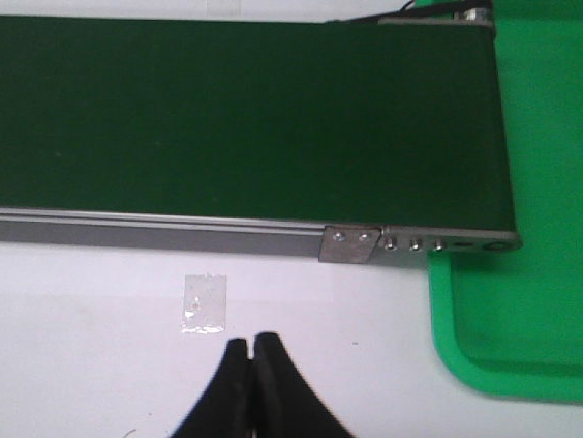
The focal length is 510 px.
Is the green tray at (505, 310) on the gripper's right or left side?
The green tray at (505, 310)? right.
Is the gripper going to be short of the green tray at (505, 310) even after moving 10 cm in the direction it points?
Yes.
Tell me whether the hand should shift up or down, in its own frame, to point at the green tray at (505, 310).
The gripper should go down.
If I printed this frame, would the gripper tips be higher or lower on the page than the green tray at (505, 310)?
In the frame, the gripper tips appear lower than the green tray at (505, 310).
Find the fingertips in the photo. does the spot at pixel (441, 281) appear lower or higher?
The spot at pixel (441, 281) is higher in the photo.
